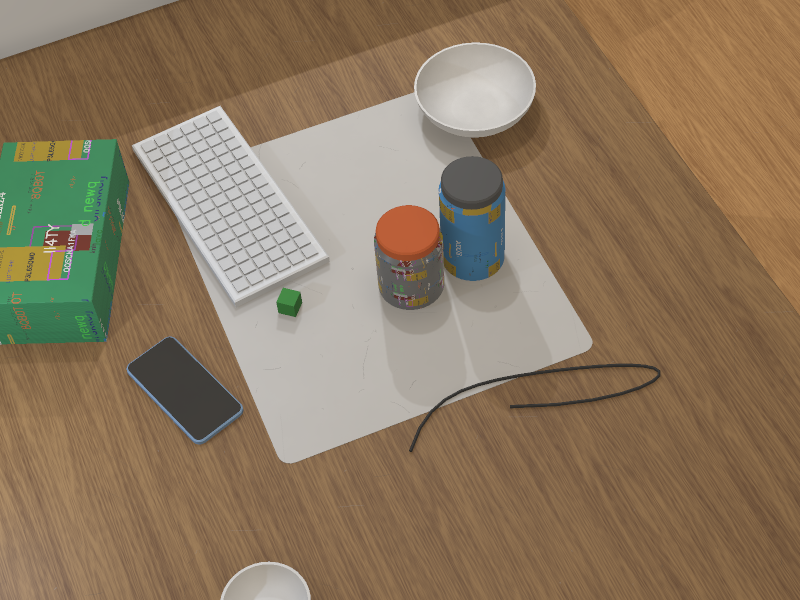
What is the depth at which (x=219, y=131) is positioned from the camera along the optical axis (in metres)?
1.96

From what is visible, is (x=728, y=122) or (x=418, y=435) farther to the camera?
(x=728, y=122)

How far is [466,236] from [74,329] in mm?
476

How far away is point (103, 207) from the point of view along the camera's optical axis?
5.915 ft

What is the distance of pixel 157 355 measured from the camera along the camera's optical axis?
176.4 cm

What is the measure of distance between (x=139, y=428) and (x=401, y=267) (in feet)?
1.16

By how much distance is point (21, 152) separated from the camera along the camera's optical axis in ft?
6.11

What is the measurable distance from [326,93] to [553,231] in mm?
382

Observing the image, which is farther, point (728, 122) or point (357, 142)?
point (728, 122)

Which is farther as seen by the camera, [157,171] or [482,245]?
[157,171]

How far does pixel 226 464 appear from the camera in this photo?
1682mm

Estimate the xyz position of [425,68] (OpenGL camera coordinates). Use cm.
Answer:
(3.4, 30.6, -197.2)

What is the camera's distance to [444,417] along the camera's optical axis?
5.591ft

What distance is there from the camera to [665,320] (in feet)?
5.80

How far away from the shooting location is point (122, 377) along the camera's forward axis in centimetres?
175.8

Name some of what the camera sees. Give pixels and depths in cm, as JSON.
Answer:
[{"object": "block", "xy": [289, 302], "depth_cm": 178.1}, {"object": "keyboard", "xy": [230, 206], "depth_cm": 188.0}]

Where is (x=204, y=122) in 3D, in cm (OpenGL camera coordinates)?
(-25.7, 23.4, -196.7)

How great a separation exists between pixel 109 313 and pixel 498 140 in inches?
21.56
